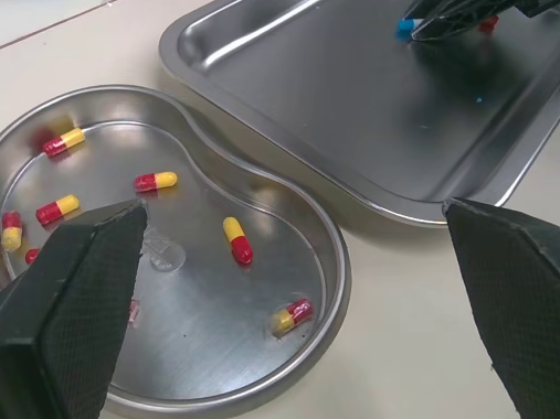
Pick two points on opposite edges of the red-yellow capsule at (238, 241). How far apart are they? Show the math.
Actual size ≈ 2.3 cm
Endpoints: (228, 217), (247, 264)
Size in pixels = √((247 - 228)² + (264 - 217)²) = 51 px
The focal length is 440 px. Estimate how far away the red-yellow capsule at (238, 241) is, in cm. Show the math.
Distance from the camera = focal length × actual size / size in pixels = 440 × 2.3 / 51 = 19.8 cm
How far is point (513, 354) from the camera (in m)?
0.07
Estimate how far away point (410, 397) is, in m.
0.15
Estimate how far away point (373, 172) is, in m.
0.22
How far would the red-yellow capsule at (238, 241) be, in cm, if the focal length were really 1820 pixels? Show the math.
Distance from the camera = focal length × actual size / size in pixels = 1820 × 2.3 / 51 = 82.1 cm
